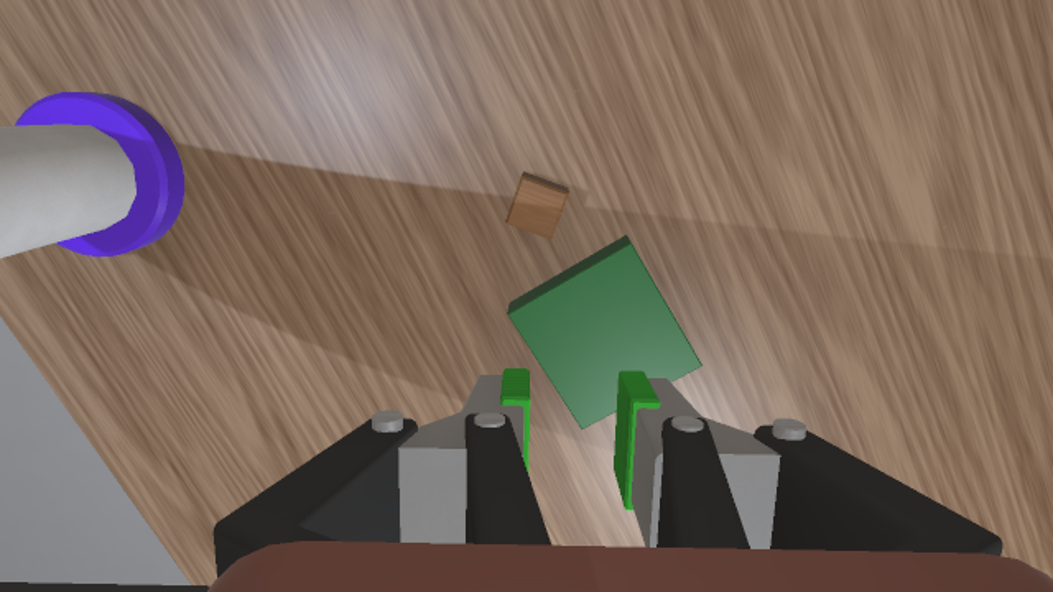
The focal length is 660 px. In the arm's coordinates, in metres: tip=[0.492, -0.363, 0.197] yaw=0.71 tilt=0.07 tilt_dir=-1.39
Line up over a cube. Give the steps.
Cube: pixel (537, 204)
Where the gripper would land: (558, 214)
Offset right in the picture: about -0.012 m
Offset up in the picture: about 0.009 m
Picture right, in the arm's axes = (cos(yaw), sin(yaw)) = (cos(0.71), sin(0.71)) = (0.758, 0.652)
Picture up, in the arm's axes = (-sin(yaw), cos(yaw)) = (-0.652, 0.758)
Move = offset right * picture right + offset up * picture up = -0.012 * (0.758, 0.652) + 0.009 * (-0.652, 0.758) = (-0.015, -0.001) m
Goal = tip + move = (0.492, -0.363) + (-0.015, -0.001) = (0.477, -0.364) m
Distance to move = sqrt((-0.015)^2 + (-0.001)^2) = 0.015 m
Lined up before the move (within 0.02 m)? 0.015 < 0.02, so yes
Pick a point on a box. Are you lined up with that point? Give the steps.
Box: pixel (601, 329)
Where the gripper would land: (558, 214)
Offset right in the picture: about 0.026 m
Offset up in the picture: about -0.059 m
Picture right, in the arm's axes = (cos(yaw), sin(yaw)) = (cos(0.71), sin(0.71)) = (0.758, 0.652)
Picture up, in the arm's axes = (-sin(yaw), cos(yaw)) = (-0.652, 0.758)
Move = offset right * picture right + offset up * picture up = 0.026 * (0.758, 0.652) + (-0.059) * (-0.652, 0.758) = (0.058, -0.028) m
Goal = tip + move = (0.492, -0.363) + (0.058, -0.028) = (0.550, -0.391) m
Distance to move = sqrt(0.058^2 + (-0.028)^2) = 0.064 m
Lined up (within 0.02 m)? 0.064 >= 0.02, so no
